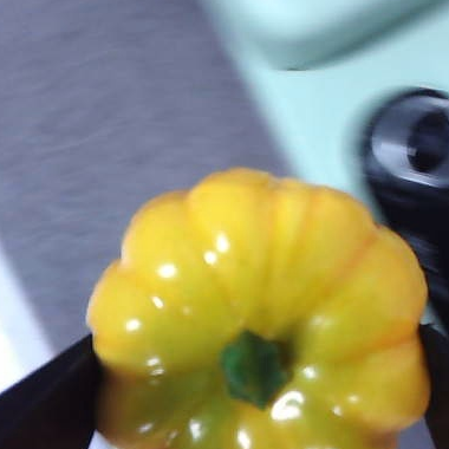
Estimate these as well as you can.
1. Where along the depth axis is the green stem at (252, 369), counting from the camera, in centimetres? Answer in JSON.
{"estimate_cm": 9.2}
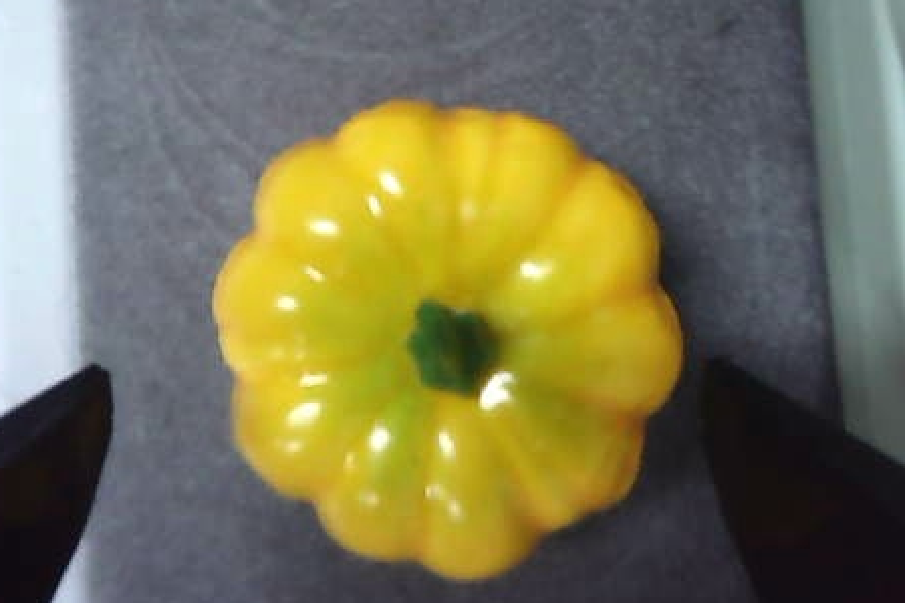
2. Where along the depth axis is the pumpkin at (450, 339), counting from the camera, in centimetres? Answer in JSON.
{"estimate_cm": 13.7}
